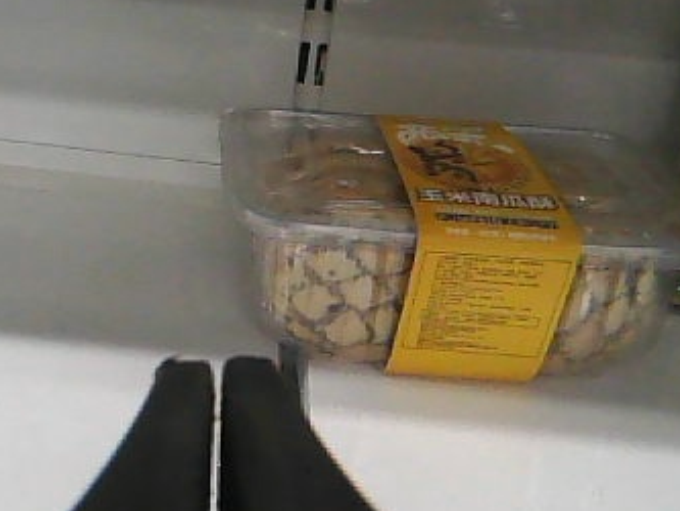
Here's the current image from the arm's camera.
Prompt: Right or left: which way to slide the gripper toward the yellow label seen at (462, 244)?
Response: right

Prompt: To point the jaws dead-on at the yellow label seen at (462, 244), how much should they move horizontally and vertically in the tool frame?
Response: right by 11 centimeters; down by 12 centimeters

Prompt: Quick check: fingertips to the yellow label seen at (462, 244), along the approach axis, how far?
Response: 31 centimeters

